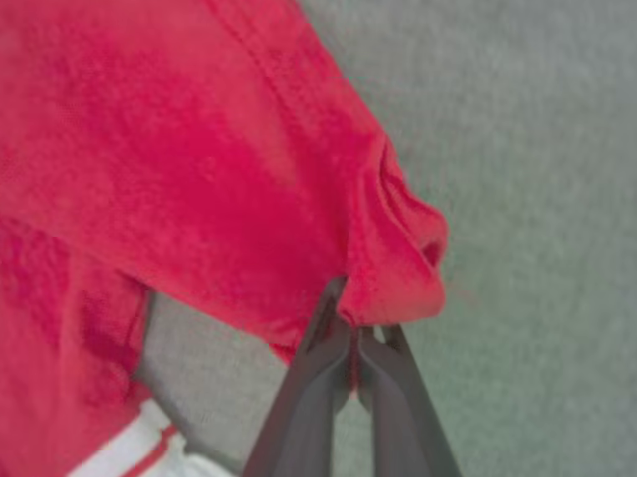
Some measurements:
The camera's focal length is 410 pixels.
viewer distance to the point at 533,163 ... 128 mm
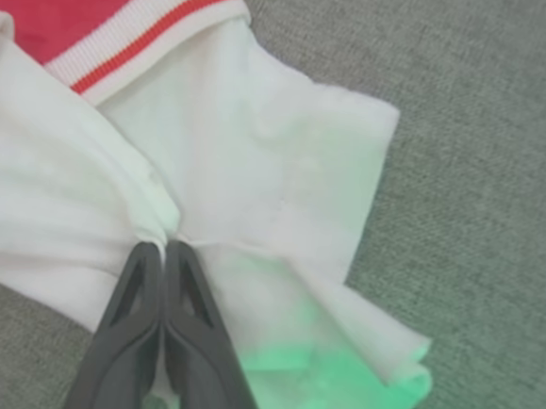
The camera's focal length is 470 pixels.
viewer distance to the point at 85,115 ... 103 mm
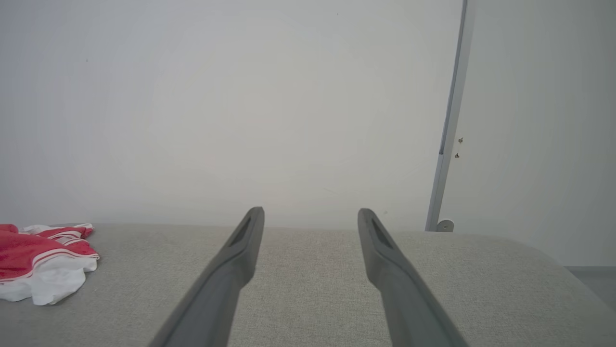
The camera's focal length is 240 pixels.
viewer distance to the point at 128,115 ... 525 mm
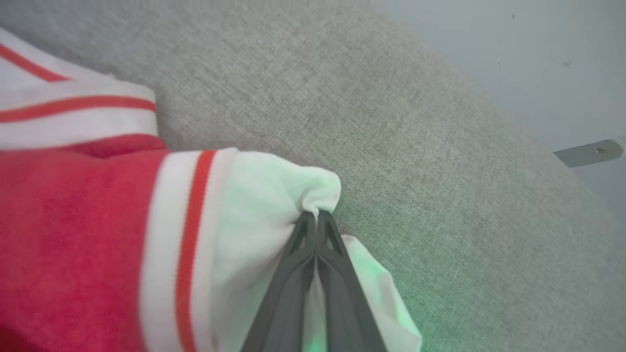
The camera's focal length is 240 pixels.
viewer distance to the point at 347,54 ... 120 mm
